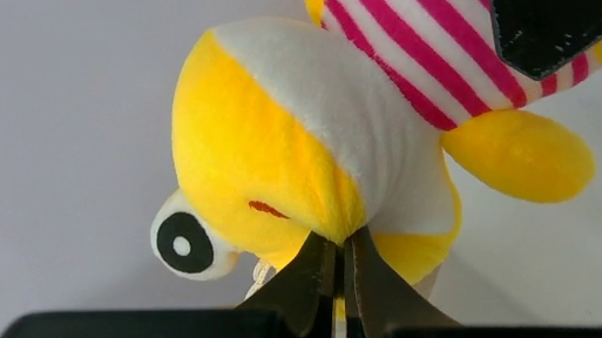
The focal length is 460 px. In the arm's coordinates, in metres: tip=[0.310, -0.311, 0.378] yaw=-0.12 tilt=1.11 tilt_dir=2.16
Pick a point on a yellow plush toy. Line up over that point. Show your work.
Yellow plush toy: pixel (317, 126)
Where the gripper would land: (340, 229)
Offset right in the picture ≈ 0.018 m (measured in the arm's xy plane; from this camera angle, the point appears left of the landing spot)
Offset up in the picture ≈ 0.033 m
Picture right, in the arm's axes = (cos(yaw), sin(yaw)) = (cos(-0.12), sin(-0.12)) = (0.993, -0.120)
Picture up, in the arm's axes = (-sin(yaw), cos(yaw)) = (0.120, 0.993)
Move = offset right * picture right + offset up * picture up = 0.018 * (0.993, -0.120) + 0.033 * (0.120, 0.993) = (0.022, 0.031) m
New position = tip + move = (0.310, -0.311) + (0.022, 0.031) = (0.332, -0.280) m
Distance to move = sqrt(0.022^2 + 0.031^2) = 0.038 m
Lined up before the move (within 0.02 m)? 0.038 >= 0.02, so no
